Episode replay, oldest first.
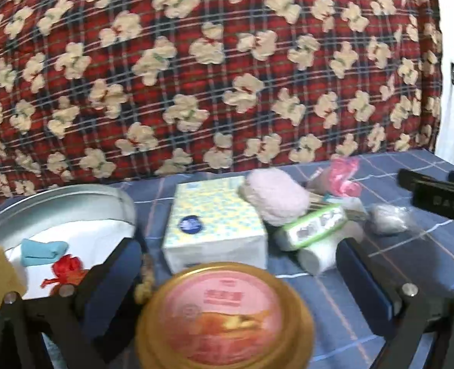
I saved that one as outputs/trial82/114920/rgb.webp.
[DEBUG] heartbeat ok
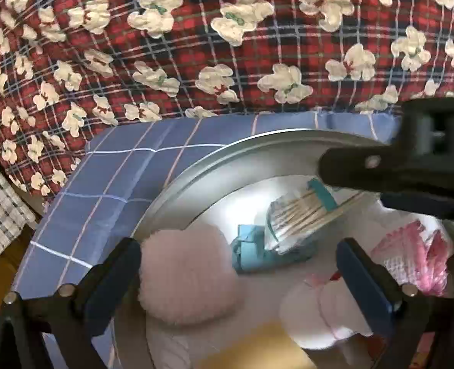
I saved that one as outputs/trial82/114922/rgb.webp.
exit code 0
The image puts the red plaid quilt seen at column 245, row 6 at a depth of 21 cm.
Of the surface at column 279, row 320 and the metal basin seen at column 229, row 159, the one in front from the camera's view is the surface at column 279, row 320.
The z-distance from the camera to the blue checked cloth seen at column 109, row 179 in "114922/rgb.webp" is 30 cm.
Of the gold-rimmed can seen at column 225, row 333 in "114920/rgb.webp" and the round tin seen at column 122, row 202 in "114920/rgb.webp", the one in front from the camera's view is the gold-rimmed can.
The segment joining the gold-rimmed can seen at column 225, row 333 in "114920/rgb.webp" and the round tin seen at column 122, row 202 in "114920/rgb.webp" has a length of 22 cm.
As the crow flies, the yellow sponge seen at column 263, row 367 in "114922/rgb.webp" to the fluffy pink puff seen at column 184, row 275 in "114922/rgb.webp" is 8 cm.
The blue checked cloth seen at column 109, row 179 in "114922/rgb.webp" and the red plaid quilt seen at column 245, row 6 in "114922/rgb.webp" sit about 28 cm from each other.
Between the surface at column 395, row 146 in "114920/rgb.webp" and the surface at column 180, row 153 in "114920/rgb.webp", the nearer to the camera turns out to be the surface at column 180, row 153 in "114920/rgb.webp".
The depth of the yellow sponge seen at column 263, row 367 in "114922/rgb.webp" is 10 cm.
